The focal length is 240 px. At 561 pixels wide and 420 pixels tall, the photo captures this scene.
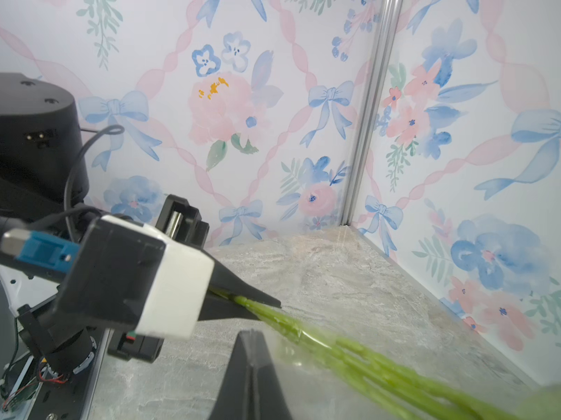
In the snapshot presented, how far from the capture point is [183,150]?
0.586 meters

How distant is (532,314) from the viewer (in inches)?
18.37

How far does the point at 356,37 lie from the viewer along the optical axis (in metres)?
0.641

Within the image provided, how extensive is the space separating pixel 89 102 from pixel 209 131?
0.263 metres

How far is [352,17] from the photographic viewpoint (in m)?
0.614

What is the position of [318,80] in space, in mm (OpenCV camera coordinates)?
(97, -327, 651)

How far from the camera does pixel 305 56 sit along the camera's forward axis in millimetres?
610

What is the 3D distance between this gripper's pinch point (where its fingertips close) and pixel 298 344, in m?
0.043

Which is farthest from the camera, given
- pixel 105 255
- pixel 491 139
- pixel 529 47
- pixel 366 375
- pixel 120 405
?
pixel 491 139

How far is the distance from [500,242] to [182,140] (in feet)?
2.306

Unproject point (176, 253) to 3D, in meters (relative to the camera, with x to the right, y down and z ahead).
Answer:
(-0.038, 0.015, 0.081)

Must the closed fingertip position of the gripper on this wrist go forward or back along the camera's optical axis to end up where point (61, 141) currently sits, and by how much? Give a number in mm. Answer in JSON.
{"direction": "forward", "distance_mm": 24}

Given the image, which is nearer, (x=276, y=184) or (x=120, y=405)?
(x=120, y=405)

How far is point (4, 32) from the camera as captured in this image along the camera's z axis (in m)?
0.390

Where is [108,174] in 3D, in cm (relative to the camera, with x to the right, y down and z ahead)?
(-43.2, -8.3, 54.4)

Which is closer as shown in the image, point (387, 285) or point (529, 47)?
point (529, 47)

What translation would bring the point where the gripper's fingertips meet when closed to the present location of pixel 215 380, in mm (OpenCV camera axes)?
(-101, 218, 291)

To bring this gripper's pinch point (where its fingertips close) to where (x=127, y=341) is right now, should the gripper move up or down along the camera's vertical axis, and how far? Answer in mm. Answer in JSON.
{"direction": "down", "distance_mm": 22}

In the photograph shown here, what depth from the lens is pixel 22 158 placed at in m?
0.107

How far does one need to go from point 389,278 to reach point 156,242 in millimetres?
662

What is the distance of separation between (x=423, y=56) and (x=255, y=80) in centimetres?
39.2

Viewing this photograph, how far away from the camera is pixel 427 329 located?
0.520 m

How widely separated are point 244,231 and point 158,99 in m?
0.426

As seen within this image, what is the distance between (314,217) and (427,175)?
34.9cm

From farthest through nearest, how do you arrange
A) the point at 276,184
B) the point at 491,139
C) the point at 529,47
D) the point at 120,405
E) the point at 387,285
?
1. the point at 276,184
2. the point at 387,285
3. the point at 491,139
4. the point at 529,47
5. the point at 120,405

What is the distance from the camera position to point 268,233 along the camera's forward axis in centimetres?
80.3

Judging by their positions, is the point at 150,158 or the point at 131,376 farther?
the point at 150,158
